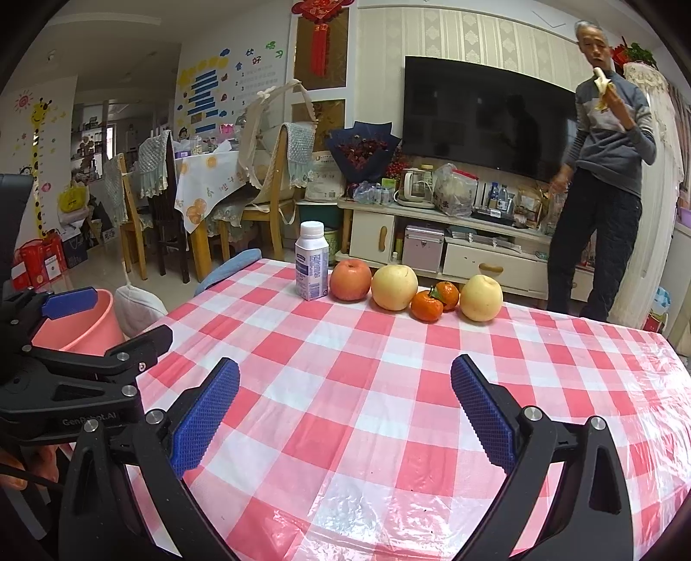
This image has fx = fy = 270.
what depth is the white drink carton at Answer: Roughly 44.5 cm from the viewpoint.
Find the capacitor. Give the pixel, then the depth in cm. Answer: I don't see any capacitor in this image.
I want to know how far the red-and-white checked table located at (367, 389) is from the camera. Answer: About 29.4 cm from the camera.
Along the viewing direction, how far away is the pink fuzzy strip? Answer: I don't see any pink fuzzy strip in this image.
